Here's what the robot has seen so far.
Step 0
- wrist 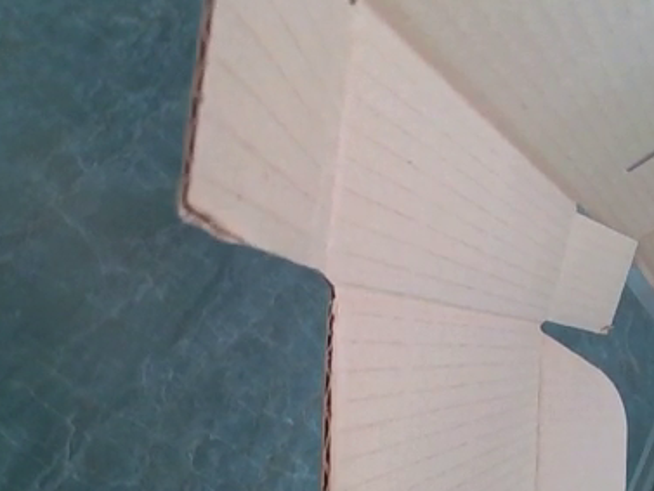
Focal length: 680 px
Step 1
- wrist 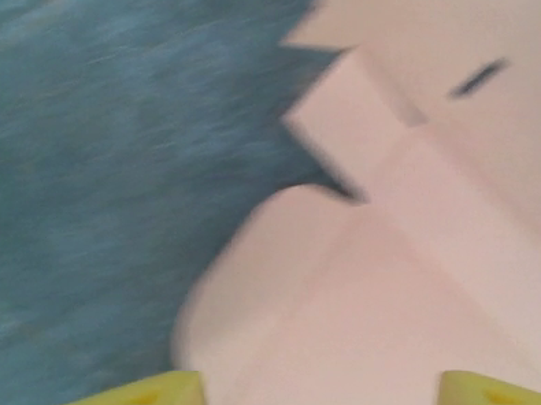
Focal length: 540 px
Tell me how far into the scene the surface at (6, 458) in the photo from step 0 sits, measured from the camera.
27 cm.

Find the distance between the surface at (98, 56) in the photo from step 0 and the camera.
42 cm.

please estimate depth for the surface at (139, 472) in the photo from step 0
30 cm.

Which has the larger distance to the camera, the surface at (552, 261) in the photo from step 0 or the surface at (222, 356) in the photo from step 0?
The surface at (222, 356) in the photo from step 0.

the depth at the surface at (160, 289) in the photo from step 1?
21 cm.

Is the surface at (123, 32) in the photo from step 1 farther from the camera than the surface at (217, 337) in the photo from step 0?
No.

